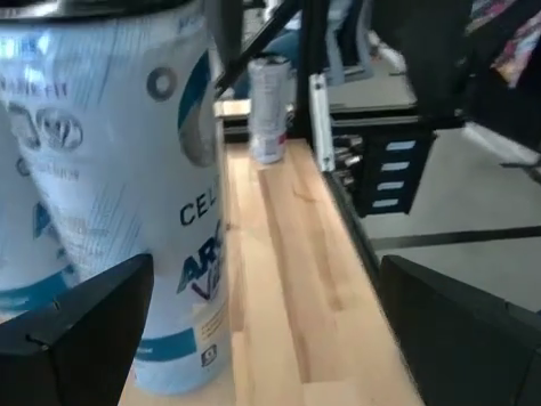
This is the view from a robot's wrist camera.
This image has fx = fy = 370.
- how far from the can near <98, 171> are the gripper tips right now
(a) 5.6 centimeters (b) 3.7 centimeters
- a
